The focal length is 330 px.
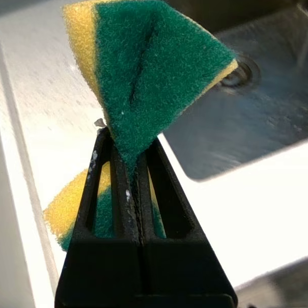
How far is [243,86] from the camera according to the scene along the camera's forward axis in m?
0.695

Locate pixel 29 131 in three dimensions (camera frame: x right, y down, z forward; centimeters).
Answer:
(-15.2, -2.8, 38.7)

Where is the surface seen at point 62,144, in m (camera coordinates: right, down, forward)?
(-0.109, -0.011, 0.380)

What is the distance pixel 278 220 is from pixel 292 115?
0.373 m

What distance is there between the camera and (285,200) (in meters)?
0.345

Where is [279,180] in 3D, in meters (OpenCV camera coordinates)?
(0.123, 0.027, 0.357)

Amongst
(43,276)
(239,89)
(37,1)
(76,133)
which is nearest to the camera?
(43,276)

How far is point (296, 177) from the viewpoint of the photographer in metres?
0.361

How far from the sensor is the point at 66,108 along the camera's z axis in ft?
1.347

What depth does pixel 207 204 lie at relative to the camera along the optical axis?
0.346 m

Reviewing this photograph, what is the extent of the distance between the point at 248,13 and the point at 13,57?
0.526 meters

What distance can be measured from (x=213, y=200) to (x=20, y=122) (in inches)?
9.61

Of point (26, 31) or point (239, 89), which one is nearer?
point (26, 31)

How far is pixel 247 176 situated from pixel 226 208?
0.043 metres

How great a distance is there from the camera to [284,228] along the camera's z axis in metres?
0.330

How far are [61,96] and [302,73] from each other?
19.93 inches

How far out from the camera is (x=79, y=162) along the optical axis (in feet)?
1.211

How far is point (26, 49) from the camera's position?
18.29 inches

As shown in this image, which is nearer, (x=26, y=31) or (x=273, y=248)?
(x=273, y=248)

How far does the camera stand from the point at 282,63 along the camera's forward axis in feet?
2.365

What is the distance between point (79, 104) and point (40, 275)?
215 millimetres

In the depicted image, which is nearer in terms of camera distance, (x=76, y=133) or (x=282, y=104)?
(x=76, y=133)

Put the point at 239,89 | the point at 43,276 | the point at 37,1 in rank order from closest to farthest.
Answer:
the point at 43,276 < the point at 37,1 < the point at 239,89
